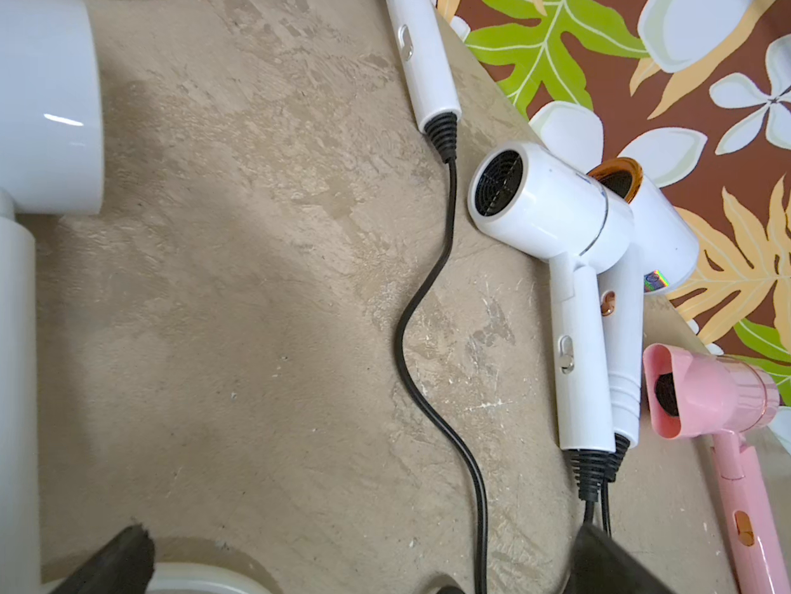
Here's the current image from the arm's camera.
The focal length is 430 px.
Homework: given the wrist camera view, must the robot's hand move up or down to point directly at the white blow dryer near (x=538, y=204)? Tell me briefly.

In the picture, up.

The white blow dryer near (x=538, y=204): how far in front of the fingers, along the direction the hand points? A rough figure will do. Tell me briefly.

22 centimetres along the approach axis.

Should you shift left or right to be lined up with the white blow dryer near (x=538, y=204)? Tell me briefly.

Right, as far as I can tell.

